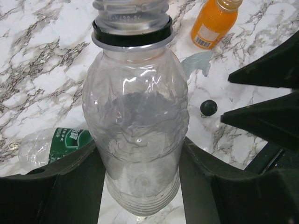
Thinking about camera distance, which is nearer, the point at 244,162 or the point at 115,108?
the point at 115,108

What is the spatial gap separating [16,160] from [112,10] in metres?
0.33

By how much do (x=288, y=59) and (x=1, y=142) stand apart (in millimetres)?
426

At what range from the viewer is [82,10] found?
364 millimetres

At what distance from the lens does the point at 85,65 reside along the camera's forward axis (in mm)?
342

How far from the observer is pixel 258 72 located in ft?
0.75

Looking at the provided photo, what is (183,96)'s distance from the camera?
0.09 metres

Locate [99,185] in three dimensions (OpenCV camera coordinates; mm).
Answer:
(-33, 45, 116)

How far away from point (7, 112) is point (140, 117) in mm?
335

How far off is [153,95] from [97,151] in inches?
2.35

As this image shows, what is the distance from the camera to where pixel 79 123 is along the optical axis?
31.9cm

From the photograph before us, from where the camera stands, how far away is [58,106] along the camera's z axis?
321mm

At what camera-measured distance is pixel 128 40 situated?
63 mm

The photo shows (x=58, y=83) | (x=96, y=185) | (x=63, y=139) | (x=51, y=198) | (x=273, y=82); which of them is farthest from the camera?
(x=58, y=83)

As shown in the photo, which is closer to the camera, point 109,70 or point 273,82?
point 109,70

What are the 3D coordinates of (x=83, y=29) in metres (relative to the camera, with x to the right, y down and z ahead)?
(-0.131, -0.167, 0.356)

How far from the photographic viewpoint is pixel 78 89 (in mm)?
331

